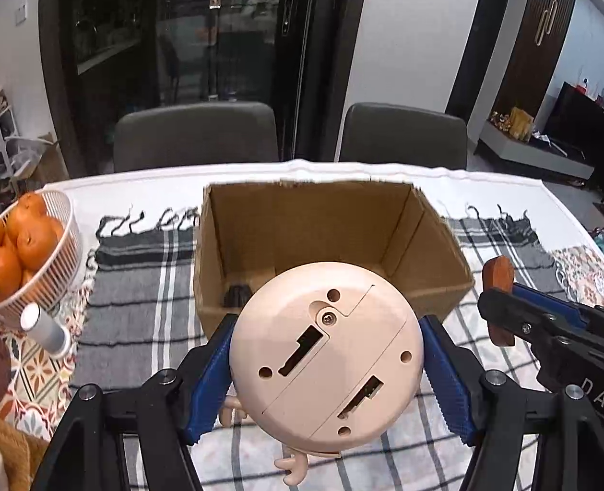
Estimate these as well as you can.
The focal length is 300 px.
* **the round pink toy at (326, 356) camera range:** 3 inches
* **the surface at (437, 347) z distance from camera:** 3 inches
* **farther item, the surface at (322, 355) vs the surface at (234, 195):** The surface at (234, 195)
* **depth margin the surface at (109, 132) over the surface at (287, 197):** 49 inches
